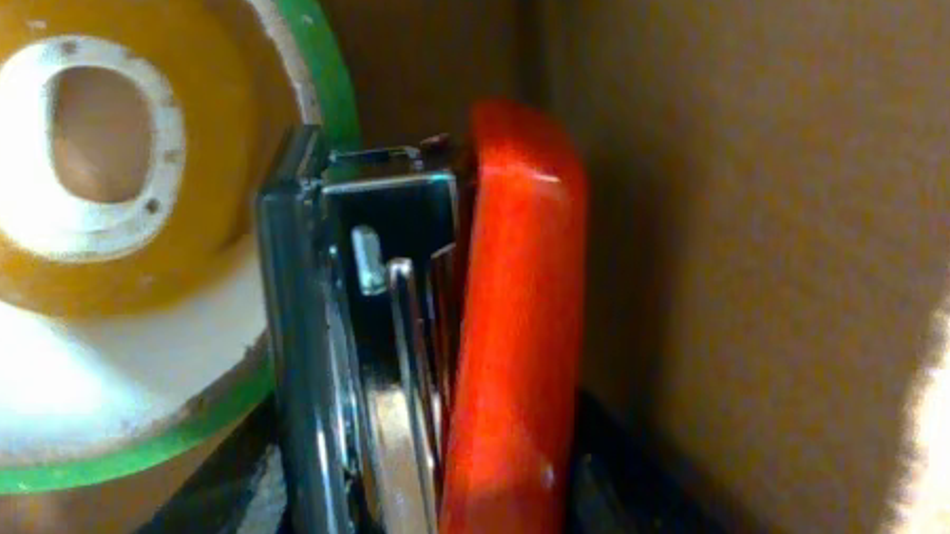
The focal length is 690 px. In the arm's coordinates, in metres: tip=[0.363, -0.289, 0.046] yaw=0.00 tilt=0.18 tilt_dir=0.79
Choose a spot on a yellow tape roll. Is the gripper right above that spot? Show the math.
Yellow tape roll: pixel (112, 5)
Spot straight below the gripper: (433, 419)
Error right in the picture ≈ -0.048 m
Error up in the picture ≈ 0.053 m
Picture right, in the arm's axes = (cos(yaw), sin(yaw)) = (cos(0.00), sin(0.00)) = (1.000, 0.000)
Picture up, in the arm's axes = (-sin(yaw), cos(yaw)) = (0.000, 1.000)
Move = error right · picture right + error up · picture up = -0.048 · (1.000, 0.000) + 0.053 · (0.000, 1.000) = (-0.048, 0.053) m
New position = tip + move = (0.363, -0.289) + (-0.048, 0.053) = (0.315, -0.236) m
Distance to move = √((-0.048)² + 0.053²) = 0.072 m
Lined up (within 0.02 m)? 0.072 ≥ 0.02, so no
